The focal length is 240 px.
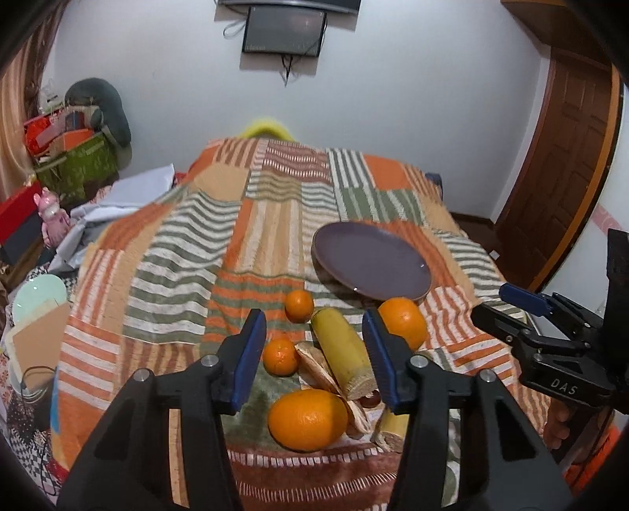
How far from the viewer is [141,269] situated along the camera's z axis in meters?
0.249

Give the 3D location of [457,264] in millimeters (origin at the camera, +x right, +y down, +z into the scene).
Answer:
(273, 21, 409)

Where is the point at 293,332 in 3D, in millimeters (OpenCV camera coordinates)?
(-24, 89, 260)

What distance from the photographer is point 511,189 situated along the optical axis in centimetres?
162.7

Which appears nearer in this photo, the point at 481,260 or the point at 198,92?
the point at 481,260

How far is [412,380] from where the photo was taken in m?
0.068

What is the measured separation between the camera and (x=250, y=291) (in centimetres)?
28.6

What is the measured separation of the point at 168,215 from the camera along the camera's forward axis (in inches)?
12.97

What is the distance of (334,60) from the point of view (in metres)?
1.003

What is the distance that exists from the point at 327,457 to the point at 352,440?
29 mm

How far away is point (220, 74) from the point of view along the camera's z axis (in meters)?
0.962

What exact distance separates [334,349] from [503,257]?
6.815ft

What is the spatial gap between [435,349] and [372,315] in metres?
0.224

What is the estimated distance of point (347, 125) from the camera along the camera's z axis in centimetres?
128.0

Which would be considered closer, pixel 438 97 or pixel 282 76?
pixel 282 76

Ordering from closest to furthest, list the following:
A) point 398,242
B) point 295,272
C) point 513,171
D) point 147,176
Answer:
point 295,272 < point 398,242 < point 147,176 < point 513,171

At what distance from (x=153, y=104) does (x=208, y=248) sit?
52.18 inches
